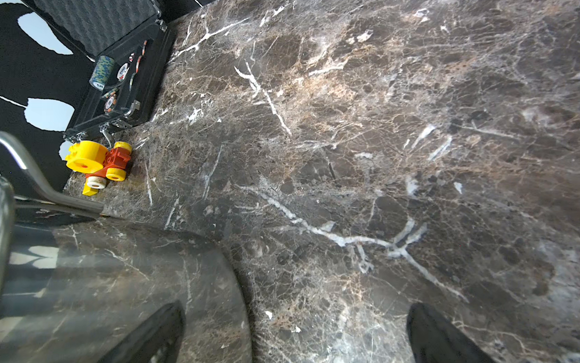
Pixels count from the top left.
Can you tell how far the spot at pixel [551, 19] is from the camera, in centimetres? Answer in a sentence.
From the lens, the spot at pixel [551, 19] is about 17.0 centimetres away.

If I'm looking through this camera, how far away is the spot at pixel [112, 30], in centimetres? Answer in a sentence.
The camera sees the spot at pixel [112, 30] at a depth of 52.4 centimetres.

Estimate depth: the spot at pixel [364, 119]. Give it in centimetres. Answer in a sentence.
The range from the camera to the spot at pixel [364, 119] is 22.0 centimetres.

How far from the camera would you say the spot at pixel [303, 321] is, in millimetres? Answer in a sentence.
The range from the camera to the spot at pixel [303, 321] is 193 millimetres.

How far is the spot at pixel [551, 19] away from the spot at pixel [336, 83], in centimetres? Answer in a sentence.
The direct distance between the spot at pixel [551, 19] and the spot at pixel [336, 83] works out to 16.7 centimetres.

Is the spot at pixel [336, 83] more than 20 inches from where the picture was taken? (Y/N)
N

